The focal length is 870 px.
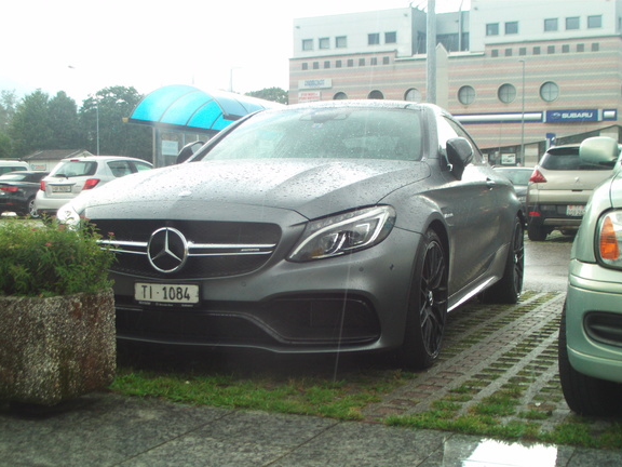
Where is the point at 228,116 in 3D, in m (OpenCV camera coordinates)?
(-2.73, -3.87, 28.84)

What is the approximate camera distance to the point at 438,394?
4.13m

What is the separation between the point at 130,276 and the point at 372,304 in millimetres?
1218

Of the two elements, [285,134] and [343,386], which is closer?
[343,386]

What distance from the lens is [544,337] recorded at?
18.8 feet

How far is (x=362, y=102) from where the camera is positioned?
247 inches

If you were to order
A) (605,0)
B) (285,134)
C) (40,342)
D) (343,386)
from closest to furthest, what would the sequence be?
1. (40,342)
2. (343,386)
3. (285,134)
4. (605,0)

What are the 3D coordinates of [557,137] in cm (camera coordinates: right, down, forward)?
(2123, -822, 7528)

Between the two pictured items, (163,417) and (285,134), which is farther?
(285,134)

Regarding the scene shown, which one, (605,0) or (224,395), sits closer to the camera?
(224,395)

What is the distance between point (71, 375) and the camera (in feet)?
12.1

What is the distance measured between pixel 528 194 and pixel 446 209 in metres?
11.3

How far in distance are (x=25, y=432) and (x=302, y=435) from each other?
111 centimetres

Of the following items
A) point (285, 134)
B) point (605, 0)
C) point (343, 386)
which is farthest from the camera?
point (605, 0)

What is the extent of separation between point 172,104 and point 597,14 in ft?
185

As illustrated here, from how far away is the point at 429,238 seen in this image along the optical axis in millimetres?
4642

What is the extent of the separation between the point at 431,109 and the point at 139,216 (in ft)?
7.96

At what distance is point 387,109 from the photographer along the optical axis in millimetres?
5930

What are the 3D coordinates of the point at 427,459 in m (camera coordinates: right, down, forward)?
(0.42, 0.82, 3.15)

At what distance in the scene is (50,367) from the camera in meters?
3.62

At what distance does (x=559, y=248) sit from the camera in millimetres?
14813

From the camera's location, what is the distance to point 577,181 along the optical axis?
50.0 feet

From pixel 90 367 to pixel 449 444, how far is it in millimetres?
1582
